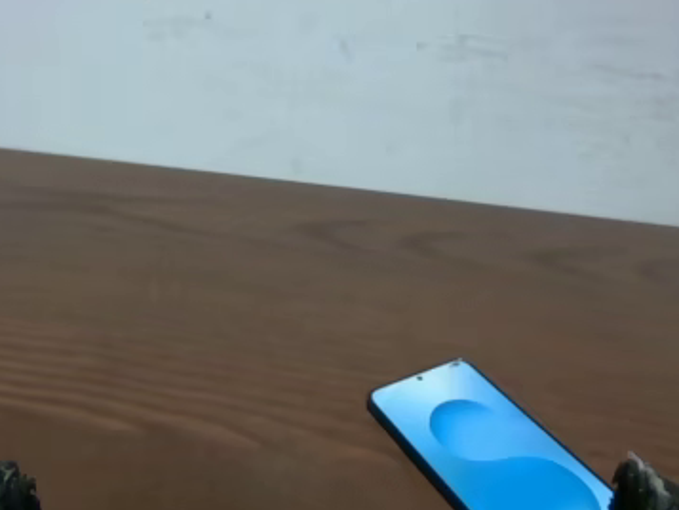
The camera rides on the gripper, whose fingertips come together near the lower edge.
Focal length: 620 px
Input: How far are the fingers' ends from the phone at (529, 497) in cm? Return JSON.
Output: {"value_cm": 23.5}
